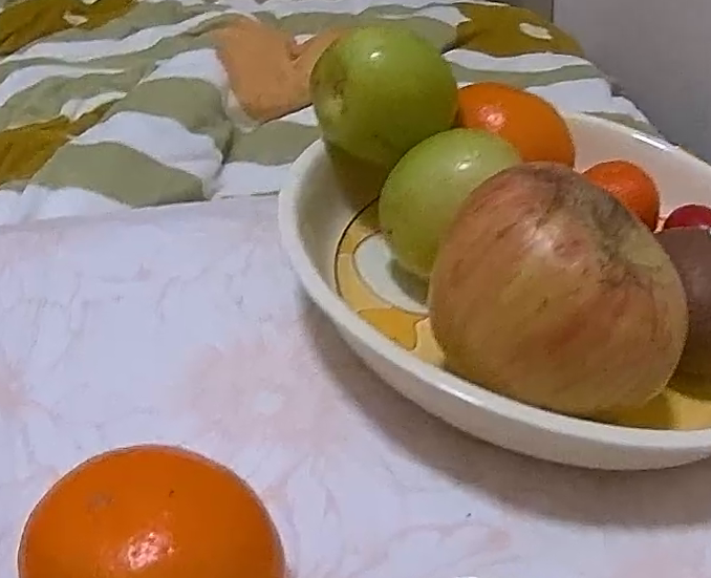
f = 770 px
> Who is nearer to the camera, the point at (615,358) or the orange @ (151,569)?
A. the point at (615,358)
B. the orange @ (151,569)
B
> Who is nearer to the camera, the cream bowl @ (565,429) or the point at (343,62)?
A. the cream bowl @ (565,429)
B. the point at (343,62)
A
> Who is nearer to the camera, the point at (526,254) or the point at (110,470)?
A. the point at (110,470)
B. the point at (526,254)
A
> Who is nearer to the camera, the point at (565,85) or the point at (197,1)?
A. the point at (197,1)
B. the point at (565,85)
B
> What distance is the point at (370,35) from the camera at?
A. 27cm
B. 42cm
A
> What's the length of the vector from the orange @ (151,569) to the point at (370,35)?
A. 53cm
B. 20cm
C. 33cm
B
